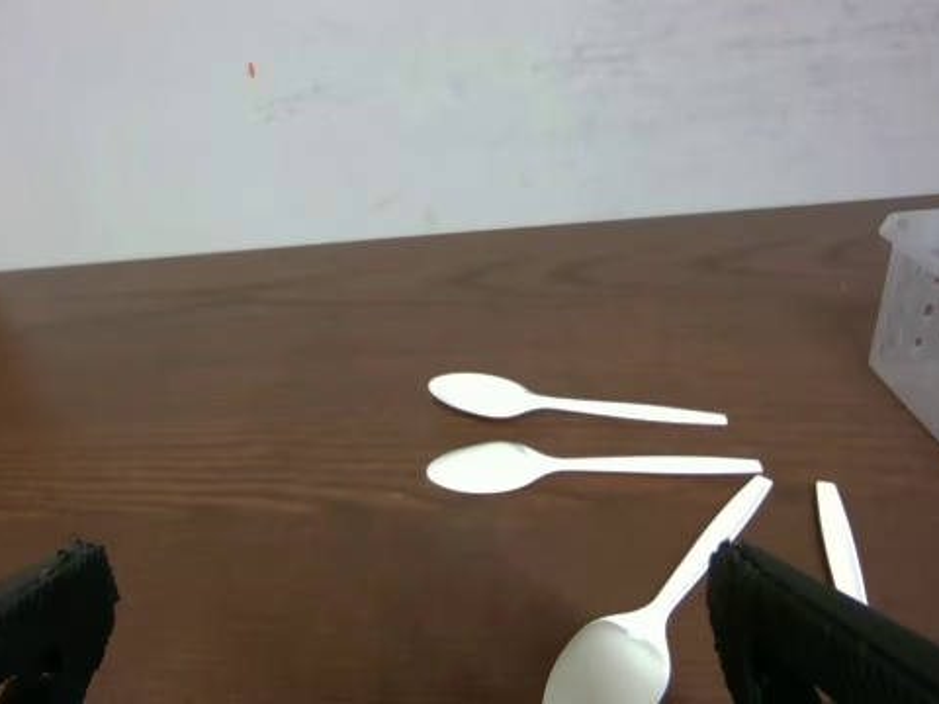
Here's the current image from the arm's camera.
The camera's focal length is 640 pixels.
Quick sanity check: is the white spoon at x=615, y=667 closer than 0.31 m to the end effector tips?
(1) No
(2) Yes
2
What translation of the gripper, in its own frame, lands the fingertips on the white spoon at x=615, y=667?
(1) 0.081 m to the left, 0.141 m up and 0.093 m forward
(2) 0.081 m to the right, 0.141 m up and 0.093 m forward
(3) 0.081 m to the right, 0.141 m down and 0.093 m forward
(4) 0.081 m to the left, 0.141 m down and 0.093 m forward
3
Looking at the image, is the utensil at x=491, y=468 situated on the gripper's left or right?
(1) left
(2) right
2
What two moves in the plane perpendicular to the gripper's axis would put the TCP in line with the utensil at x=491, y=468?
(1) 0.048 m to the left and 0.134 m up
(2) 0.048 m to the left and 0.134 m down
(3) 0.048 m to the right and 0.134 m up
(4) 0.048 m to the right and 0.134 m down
4
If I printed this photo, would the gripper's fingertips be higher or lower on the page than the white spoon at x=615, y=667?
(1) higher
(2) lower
1
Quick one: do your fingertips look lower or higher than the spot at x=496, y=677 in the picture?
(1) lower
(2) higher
2
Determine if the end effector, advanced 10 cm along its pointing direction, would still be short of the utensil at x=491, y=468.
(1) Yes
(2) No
1
